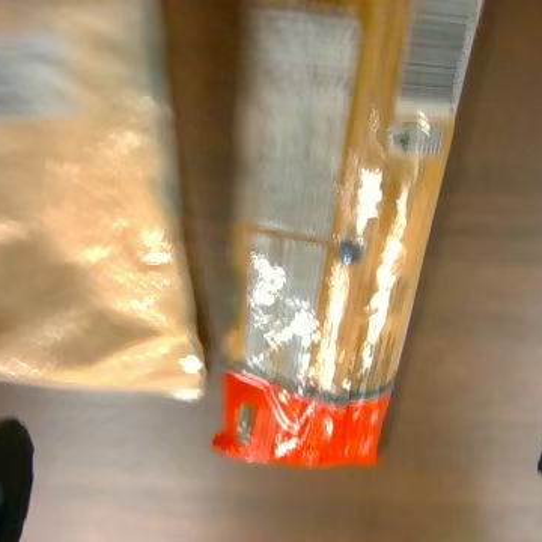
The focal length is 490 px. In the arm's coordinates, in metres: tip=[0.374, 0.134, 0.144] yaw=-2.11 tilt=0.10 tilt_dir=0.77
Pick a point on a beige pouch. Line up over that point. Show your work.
Beige pouch: pixel (2, 107)
Spot straight below the gripper: (333, 233)
Offset right in the image ≈ -0.149 m
Offset up in the image ≈ 0.046 m
Image right, in the arm's axes = (cos(yaw), sin(yaw)) = (cos(-2.11), sin(-2.11)) = (-0.513, -0.858)
Image up, in the arm's axes = (-sin(yaw), cos(yaw)) = (0.858, -0.513)
Move = offset right · image right + offset up · image up = -0.149 · (-0.513, -0.858) + 0.046 · (0.858, -0.513) = (0.116, 0.104) m
Target = tip + move = (0.374, 0.134) + (0.116, 0.104) = (0.490, 0.238) m
Distance to move = √(0.116² + 0.104²) = 0.156 m
Lined up before moving (within 0.02 m)? 0.156 ≥ 0.02, so no
